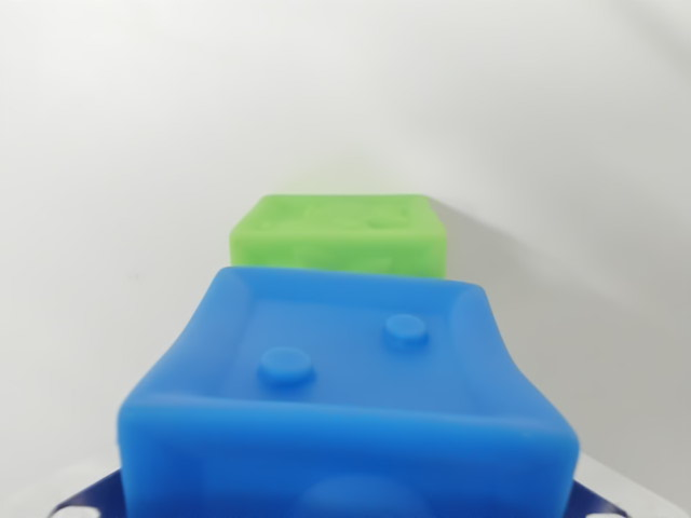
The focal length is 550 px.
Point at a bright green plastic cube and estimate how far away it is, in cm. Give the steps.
Location: (370, 234)
Opposite edges: (231, 236), (445, 236)
Size in the image = 445 − 231 = 214 px
Actual size ≈ 5.1 cm
Distance from the camera = focal length × actual size ÷ size in the image = 550 × 5.1 ÷ 214 = 13.1 cm
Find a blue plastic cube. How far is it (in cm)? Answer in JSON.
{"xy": [353, 389], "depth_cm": 8.1}
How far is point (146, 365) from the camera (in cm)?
19.6
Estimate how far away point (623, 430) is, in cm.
20.1
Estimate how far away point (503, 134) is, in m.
0.172
